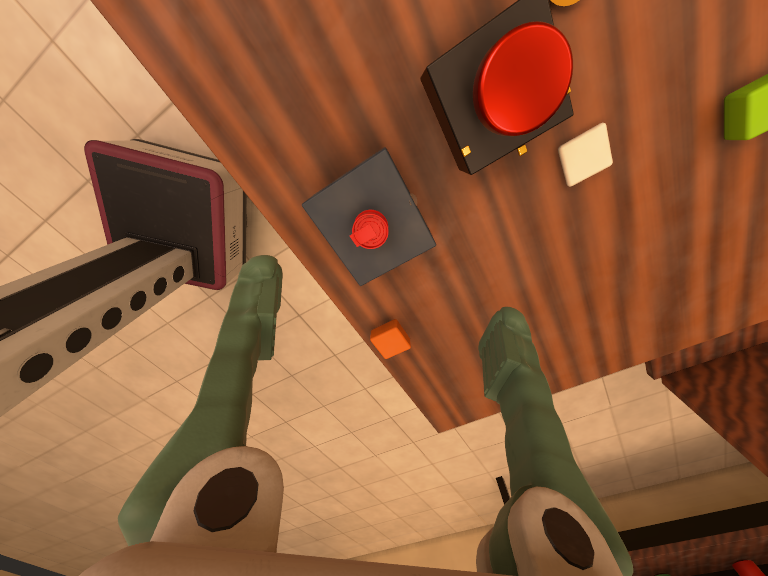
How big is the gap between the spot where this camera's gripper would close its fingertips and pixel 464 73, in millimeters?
224

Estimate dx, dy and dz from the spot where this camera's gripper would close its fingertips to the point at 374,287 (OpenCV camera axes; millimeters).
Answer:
(-16, -10, 263)

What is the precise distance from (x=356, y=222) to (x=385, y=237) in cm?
3.2

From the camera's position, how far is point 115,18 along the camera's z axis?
259mm

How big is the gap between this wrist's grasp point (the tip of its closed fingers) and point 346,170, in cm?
24.3

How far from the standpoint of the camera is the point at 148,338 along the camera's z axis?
1417mm

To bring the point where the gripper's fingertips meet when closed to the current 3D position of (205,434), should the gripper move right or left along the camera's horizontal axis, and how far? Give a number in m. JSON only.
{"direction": "left", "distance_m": 0.039}

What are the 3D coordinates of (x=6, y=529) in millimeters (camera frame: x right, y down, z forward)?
(-3457, 2212, 2501)

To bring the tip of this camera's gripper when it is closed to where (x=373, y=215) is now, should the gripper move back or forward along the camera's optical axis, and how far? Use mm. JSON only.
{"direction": "forward", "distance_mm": 129}

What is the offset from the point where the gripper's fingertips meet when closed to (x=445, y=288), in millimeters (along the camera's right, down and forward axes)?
(88, -8, 263)

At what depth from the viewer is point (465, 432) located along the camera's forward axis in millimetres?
1782

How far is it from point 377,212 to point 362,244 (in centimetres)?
3.5

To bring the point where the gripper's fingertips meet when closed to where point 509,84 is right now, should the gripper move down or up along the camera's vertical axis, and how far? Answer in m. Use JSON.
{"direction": "up", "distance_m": 0.157}

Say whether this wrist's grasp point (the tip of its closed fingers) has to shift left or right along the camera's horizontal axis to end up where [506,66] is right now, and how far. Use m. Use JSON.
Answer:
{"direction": "right", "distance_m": 0.085}

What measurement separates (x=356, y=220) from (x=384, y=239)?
0.034m

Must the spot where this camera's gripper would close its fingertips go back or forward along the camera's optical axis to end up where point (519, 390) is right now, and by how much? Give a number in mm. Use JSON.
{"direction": "back", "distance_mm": 41}

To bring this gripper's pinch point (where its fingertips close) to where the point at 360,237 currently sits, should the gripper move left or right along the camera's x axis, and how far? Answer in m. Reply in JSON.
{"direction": "left", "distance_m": 0.025}

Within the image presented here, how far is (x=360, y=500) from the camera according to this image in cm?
221.5

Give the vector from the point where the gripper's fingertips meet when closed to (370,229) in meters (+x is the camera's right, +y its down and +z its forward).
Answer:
(-0.015, -0.067, 0.133)

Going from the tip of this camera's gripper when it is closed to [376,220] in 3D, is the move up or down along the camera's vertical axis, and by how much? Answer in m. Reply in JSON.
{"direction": "up", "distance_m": 0.075}
